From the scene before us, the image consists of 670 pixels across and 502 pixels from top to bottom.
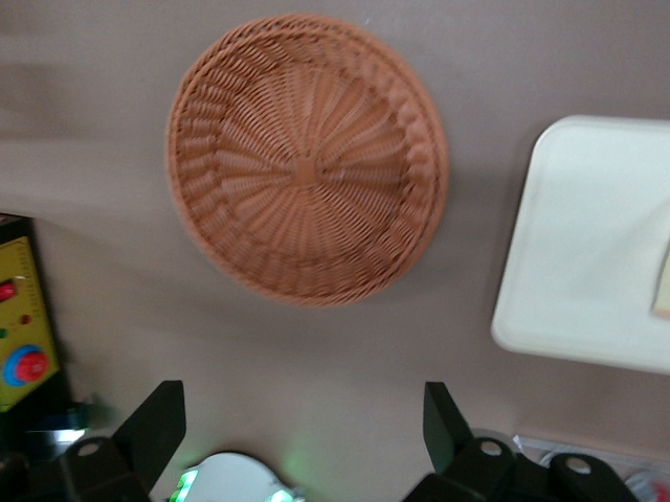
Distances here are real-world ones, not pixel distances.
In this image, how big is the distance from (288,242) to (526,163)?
0.273 m

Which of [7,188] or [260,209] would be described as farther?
[7,188]

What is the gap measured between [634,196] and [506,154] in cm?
13.4

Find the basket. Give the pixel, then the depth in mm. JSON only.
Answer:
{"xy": [304, 157], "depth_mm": 440}

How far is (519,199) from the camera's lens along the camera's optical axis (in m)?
0.429

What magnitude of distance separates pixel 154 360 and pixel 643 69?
0.695m

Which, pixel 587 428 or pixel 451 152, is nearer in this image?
pixel 451 152

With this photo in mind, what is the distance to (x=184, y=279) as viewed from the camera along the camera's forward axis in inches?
21.71

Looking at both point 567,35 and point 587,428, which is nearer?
point 567,35

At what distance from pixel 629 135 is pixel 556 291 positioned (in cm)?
17.4

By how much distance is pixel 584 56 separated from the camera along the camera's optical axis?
0.371 m

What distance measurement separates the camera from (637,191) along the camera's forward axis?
15.91 inches

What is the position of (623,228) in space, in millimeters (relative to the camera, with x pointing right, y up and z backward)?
(297, 29, -419)

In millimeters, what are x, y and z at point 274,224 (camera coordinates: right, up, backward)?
(-74, 38, -480)

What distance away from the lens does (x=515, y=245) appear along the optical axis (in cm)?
44.7

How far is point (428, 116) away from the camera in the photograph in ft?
1.183

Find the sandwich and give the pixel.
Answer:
(663, 282)

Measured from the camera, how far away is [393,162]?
1.398 feet

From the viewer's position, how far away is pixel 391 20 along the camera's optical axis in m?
0.388

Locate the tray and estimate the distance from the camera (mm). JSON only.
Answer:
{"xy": [586, 240], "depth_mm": 431}
